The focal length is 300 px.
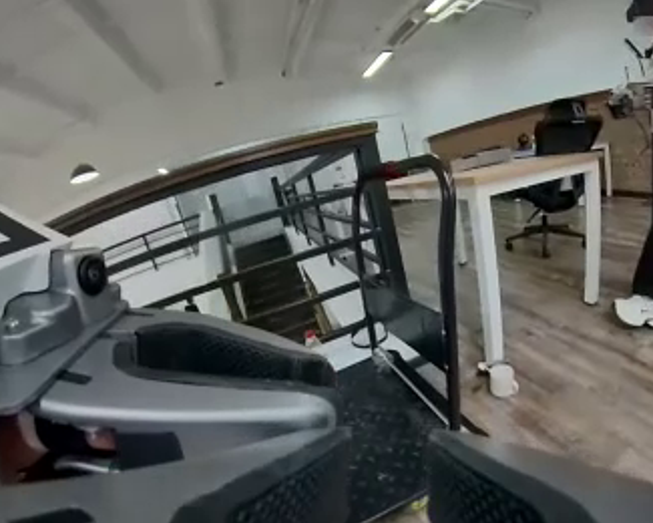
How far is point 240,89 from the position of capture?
5969 millimetres

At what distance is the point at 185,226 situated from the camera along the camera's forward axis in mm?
6726

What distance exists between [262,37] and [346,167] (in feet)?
10.060

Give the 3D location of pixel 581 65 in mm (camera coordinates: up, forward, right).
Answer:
(2619, 2711, 3107)

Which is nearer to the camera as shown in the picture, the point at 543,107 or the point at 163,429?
the point at 163,429

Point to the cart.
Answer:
[376,431]

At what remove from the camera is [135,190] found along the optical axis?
3.190 ft

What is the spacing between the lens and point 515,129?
4207 millimetres

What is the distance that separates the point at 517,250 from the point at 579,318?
1.175 metres

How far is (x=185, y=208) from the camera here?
697.1 cm

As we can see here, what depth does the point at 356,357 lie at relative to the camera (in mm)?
1250

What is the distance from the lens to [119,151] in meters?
5.773

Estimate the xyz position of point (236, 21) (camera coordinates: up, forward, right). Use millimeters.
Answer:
(3545, 3940, -1446)

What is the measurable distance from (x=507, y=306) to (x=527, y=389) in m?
0.654

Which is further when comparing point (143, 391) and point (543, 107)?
point (543, 107)

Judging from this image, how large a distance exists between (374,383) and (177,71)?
6.295 metres

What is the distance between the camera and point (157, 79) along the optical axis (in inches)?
197.74

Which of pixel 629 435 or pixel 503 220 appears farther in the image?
pixel 503 220
